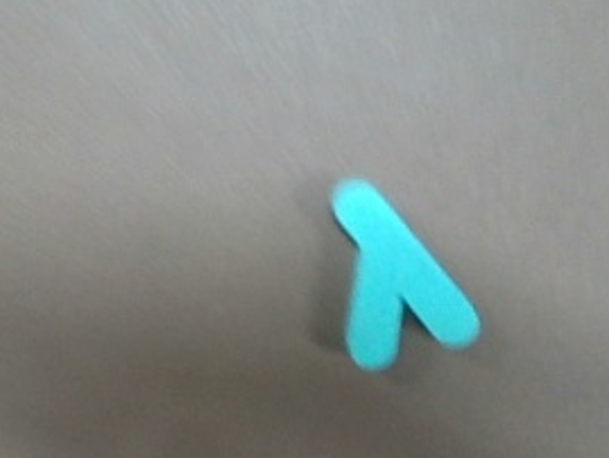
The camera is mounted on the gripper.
Could you estimate how far point column 100, row 406 is from the camera (cm)? Answer: Around 16.1 centimetres
the depth at point column 100, row 132 (cm)? Answer: Around 15.7 centimetres
What is the depth value of point column 546, row 71 (cm)? Answer: Around 16.0 centimetres
Camera distance of point column 227, row 82 (cm)? Answer: Around 15.7 centimetres
